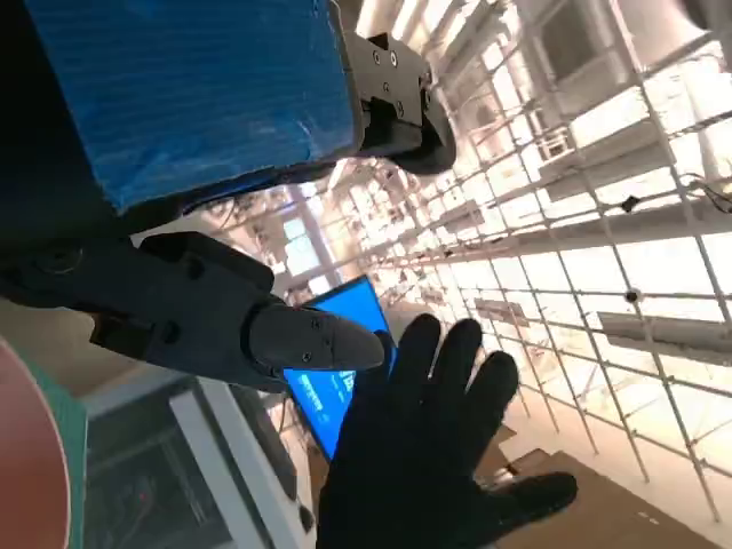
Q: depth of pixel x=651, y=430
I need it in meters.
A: 3.46 m
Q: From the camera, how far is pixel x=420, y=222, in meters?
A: 5.78 m
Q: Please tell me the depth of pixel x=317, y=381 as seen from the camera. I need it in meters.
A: 1.13 m
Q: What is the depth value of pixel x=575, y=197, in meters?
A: 3.49 m
